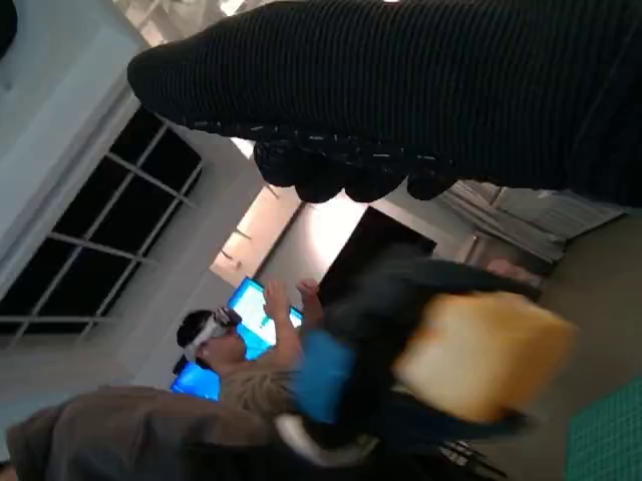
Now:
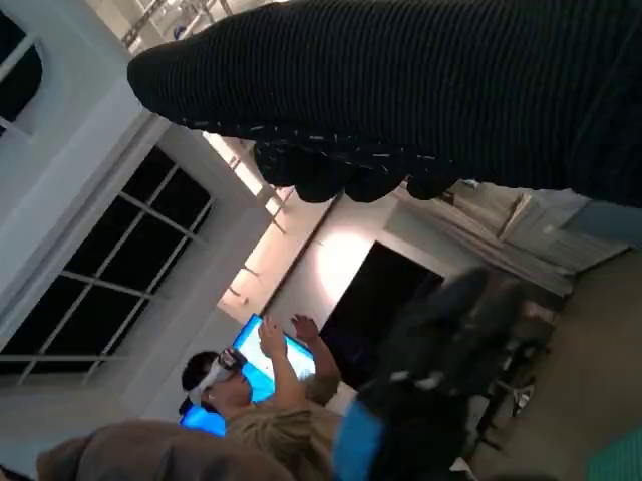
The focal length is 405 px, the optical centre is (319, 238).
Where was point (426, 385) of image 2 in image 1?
moved
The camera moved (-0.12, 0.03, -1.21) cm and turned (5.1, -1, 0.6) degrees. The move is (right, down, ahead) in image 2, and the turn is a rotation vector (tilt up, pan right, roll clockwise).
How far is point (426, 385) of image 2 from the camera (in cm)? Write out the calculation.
In image 1: it moved, so can't triangulate
Estimated depth ≈ 18.6 cm
